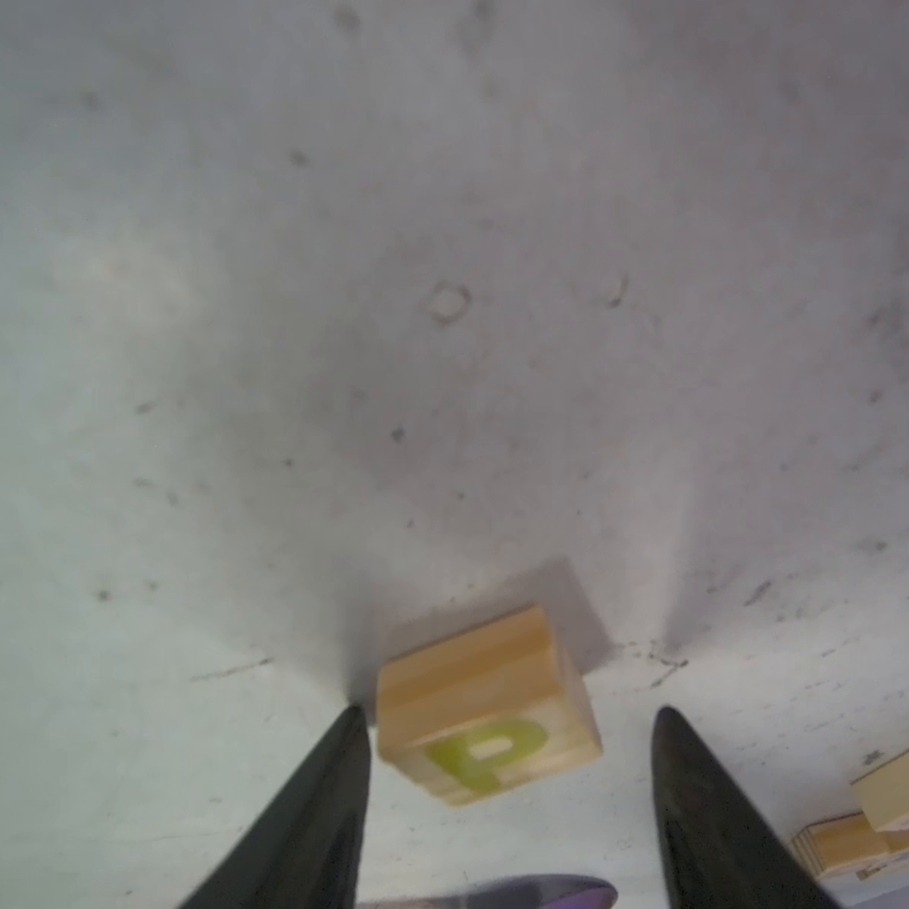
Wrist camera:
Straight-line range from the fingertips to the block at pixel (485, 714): 2.4 centimeters.
